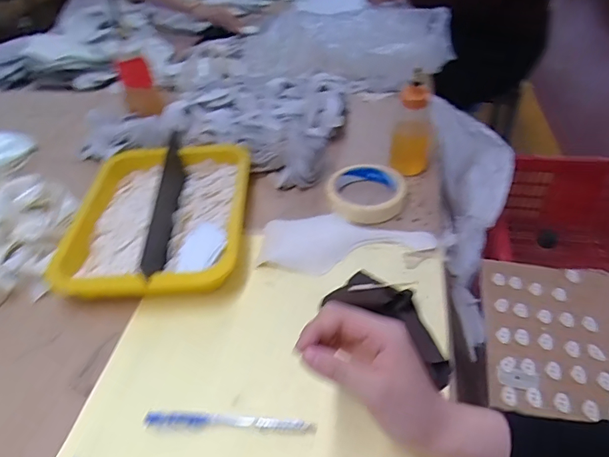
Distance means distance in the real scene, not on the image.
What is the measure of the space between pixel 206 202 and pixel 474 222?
46.8 cm

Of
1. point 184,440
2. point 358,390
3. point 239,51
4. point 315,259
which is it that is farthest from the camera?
point 239,51

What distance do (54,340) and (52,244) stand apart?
128mm

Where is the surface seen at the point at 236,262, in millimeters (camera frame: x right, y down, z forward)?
(-73, 36, 482)

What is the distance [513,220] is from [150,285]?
91.8cm

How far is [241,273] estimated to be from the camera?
478mm

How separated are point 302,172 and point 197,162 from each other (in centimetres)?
14.8

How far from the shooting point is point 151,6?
1208 millimetres

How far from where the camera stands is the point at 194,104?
0.679m

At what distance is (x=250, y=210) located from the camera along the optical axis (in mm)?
575

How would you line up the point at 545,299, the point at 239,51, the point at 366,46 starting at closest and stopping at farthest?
the point at 545,299 → the point at 366,46 → the point at 239,51

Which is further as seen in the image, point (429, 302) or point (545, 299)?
point (545, 299)

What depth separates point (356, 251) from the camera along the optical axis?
0.507 meters

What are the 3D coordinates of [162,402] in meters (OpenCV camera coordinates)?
(-0.121, 0.149, 0.383)

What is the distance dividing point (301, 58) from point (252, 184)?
1.402 ft

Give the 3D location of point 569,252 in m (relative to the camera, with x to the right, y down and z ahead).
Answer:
(0.596, 0.053, 1.010)

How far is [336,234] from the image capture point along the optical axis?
0.540 metres

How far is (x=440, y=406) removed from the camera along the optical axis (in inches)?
12.43

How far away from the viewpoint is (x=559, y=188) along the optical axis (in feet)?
3.285

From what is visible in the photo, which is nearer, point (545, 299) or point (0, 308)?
point (0, 308)

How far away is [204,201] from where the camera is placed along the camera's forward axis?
566 mm

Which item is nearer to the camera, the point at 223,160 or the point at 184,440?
the point at 184,440

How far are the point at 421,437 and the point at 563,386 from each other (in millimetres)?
385
